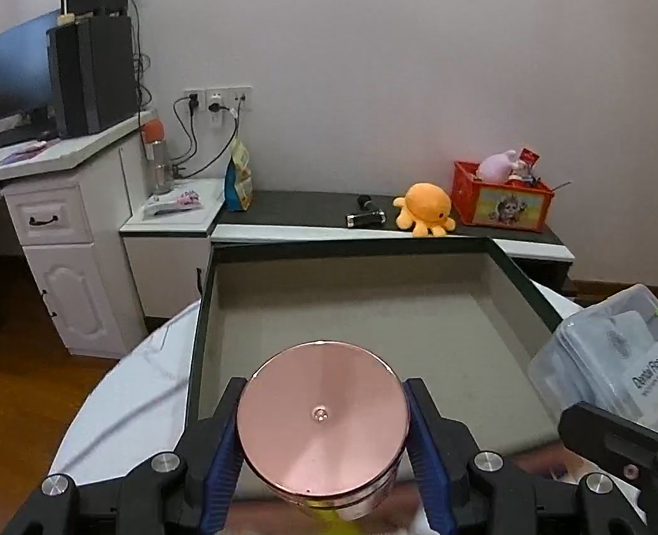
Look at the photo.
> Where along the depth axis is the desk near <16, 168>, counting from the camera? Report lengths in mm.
About 790mm.
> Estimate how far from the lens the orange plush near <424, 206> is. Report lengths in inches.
Estimated at 44.9in.
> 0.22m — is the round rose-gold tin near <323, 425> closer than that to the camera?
Yep.
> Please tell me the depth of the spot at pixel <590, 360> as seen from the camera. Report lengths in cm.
The spot at pixel <590, 360> sits about 11.3cm away.
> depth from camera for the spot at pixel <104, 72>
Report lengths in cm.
I'd say 92.4cm.
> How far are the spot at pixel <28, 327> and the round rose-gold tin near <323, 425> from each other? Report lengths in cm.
Close to 172.9cm.
